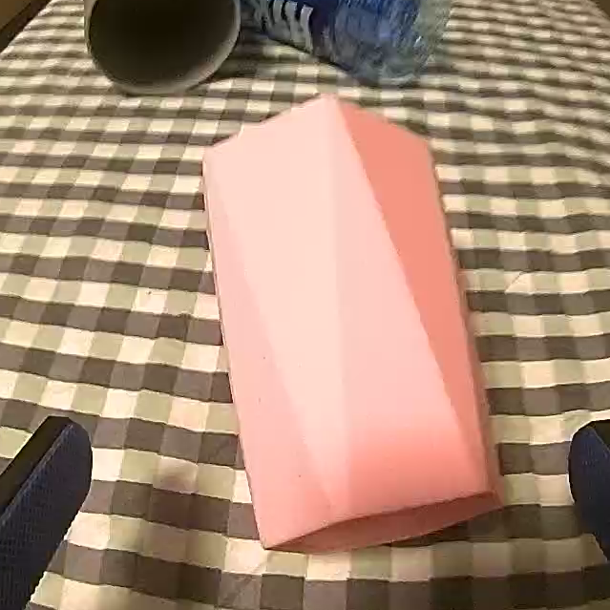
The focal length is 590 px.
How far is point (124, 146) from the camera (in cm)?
23.1
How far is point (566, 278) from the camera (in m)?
0.193
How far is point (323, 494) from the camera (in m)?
0.102
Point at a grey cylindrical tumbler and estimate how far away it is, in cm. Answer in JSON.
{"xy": [162, 15], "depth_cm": 29.2}
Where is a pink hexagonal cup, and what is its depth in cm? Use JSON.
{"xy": [353, 368], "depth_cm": 11.0}
